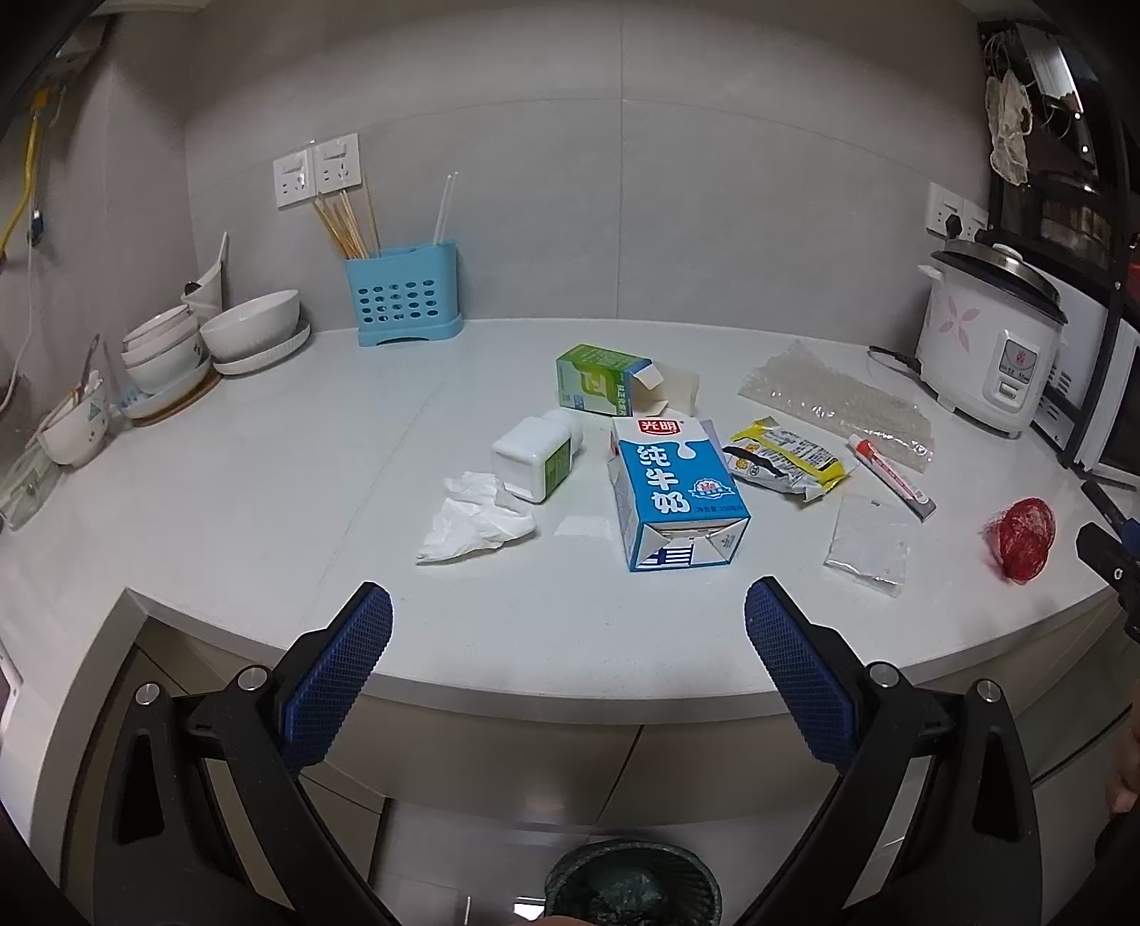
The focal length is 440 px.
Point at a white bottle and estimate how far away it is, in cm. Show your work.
Pixel: (535, 456)
Endpoints: (517, 424), (561, 482)
Apparent size = √((561 - 517)² + (482 - 424)²) = 73 px
Physical size ≈ 5.0 cm
Depth = focal length × physical size / apparent size = 440 × 5.0 / 73 = 30.1 cm
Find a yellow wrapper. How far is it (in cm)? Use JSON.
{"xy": [788, 464], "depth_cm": 29.8}
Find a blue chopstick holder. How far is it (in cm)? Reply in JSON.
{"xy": [403, 296], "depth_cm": 53.3}
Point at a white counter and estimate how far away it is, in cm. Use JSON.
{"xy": [214, 499], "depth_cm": 29.8}
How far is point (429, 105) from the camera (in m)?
0.43
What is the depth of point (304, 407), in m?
0.43
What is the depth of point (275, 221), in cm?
52.3
